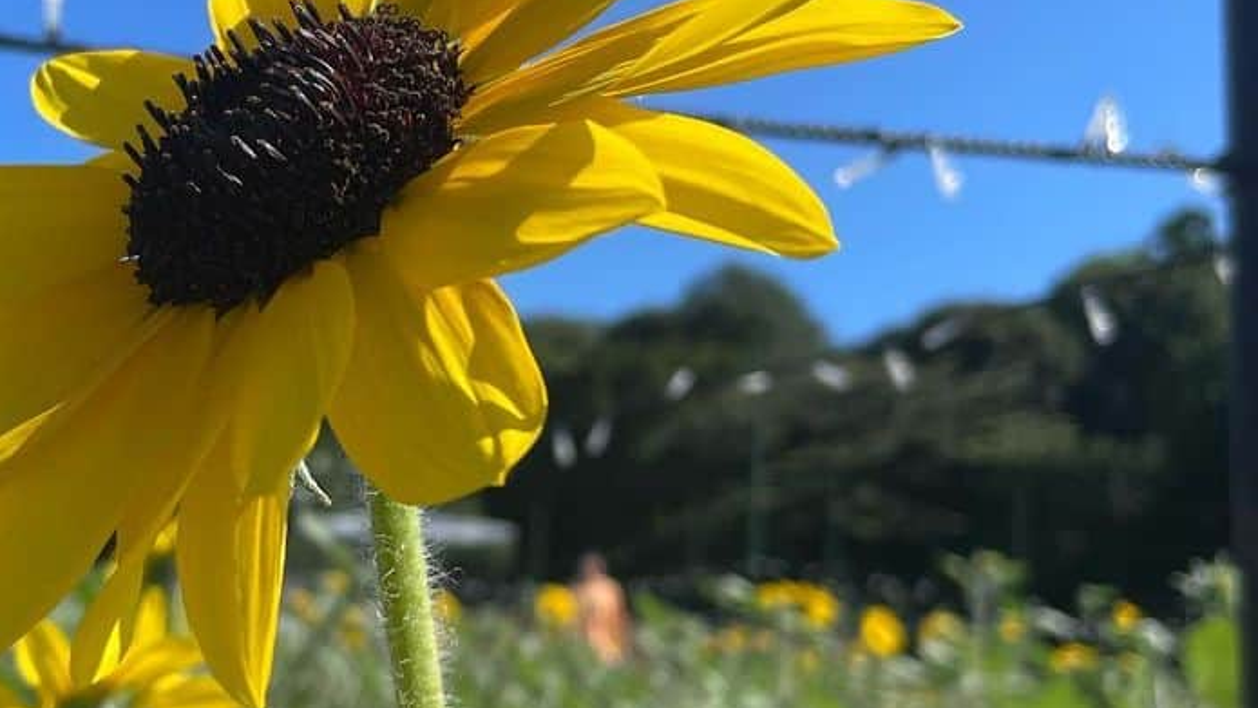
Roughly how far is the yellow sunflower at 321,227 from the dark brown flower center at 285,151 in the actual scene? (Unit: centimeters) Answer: About 1.0 cm.
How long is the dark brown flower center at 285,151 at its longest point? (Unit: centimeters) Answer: About 4.8 cm.
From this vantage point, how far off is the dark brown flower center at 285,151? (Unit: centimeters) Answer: About 30.0 cm.
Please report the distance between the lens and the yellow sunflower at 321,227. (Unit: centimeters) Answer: About 30.0 cm.
